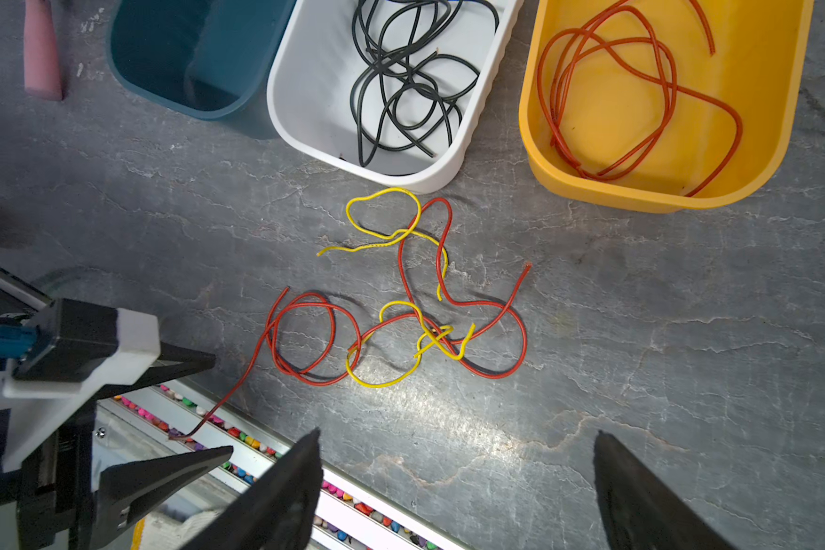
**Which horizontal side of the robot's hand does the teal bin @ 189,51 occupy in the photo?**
Left.

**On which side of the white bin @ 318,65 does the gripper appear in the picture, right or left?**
Right.

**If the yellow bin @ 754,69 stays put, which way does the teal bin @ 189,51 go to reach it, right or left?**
Right.

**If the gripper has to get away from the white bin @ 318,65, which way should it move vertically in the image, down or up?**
Down.

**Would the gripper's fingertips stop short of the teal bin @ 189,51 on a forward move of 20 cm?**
Yep.

